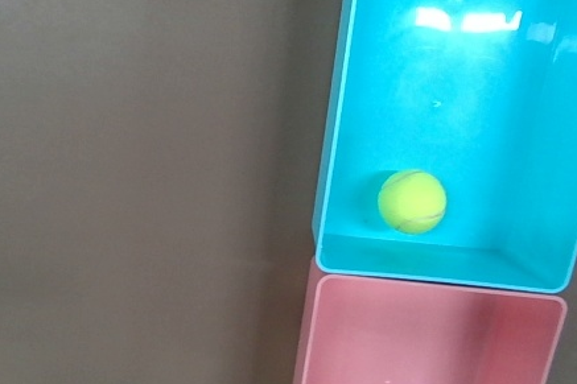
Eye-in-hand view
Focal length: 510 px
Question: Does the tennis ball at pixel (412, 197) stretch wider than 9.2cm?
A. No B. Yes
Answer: A.

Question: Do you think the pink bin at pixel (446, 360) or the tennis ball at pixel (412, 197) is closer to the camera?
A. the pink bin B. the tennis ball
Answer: B.

